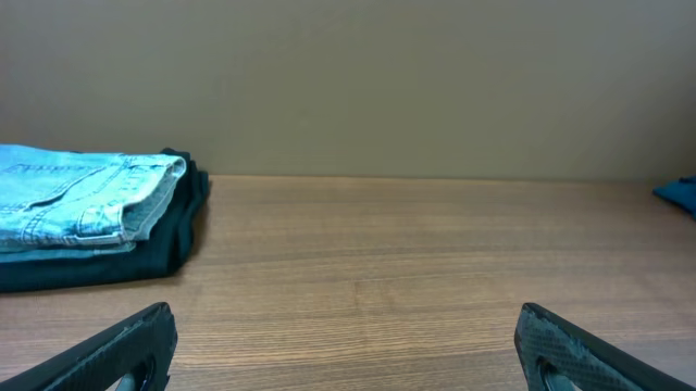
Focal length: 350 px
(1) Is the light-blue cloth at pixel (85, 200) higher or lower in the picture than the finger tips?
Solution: higher
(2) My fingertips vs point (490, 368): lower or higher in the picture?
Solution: higher
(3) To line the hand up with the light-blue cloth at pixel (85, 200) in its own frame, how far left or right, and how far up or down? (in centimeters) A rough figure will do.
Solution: left: 28 centimeters, down: 10 centimeters
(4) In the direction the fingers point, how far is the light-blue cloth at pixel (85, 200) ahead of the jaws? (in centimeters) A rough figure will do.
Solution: 26 centimeters
